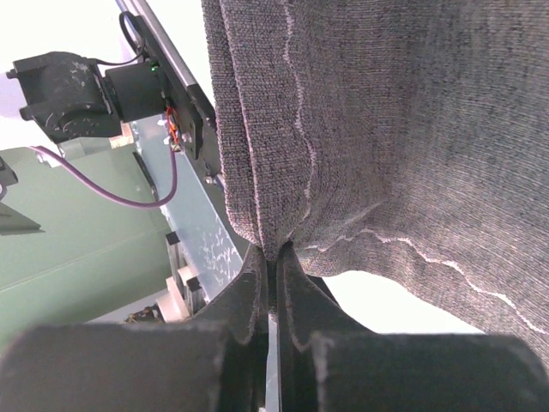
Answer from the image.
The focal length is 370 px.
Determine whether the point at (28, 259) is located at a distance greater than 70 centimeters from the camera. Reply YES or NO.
YES
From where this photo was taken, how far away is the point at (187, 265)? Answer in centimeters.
87 centimeters.
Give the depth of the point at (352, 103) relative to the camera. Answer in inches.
About 6 inches.
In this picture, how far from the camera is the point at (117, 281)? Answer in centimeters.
Depth: 148 centimeters.
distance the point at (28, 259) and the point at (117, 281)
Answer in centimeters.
Approximately 32 centimeters.
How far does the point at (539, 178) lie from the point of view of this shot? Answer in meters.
About 0.11 meters.
